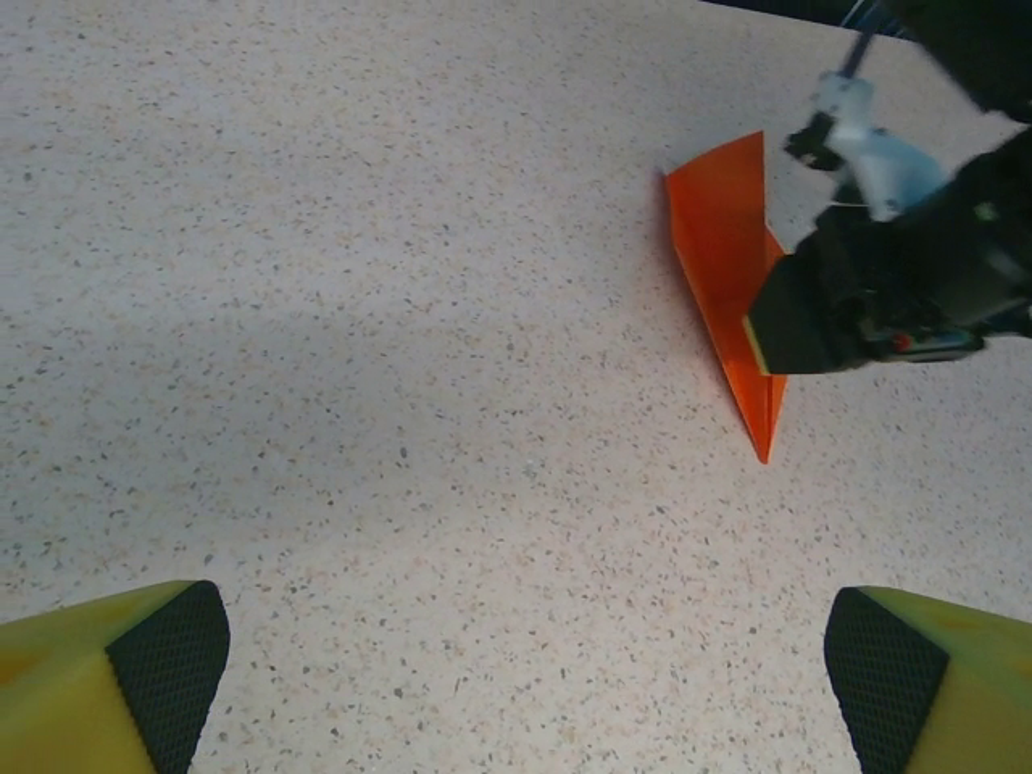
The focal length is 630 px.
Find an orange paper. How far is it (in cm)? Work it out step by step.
Location: (726, 245)
Edges: (711, 150), (763, 462)
Size in pixels = sqrt((763 - 711)^2 + (462 - 150)^2) = 316 px
True size ≈ 19.9 cm
Distance = focal length * true size / size in pixels = 630 * 19.9 / 316 = 39.7 cm
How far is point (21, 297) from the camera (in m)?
0.285
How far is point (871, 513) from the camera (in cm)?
36.6
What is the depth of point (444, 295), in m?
0.349
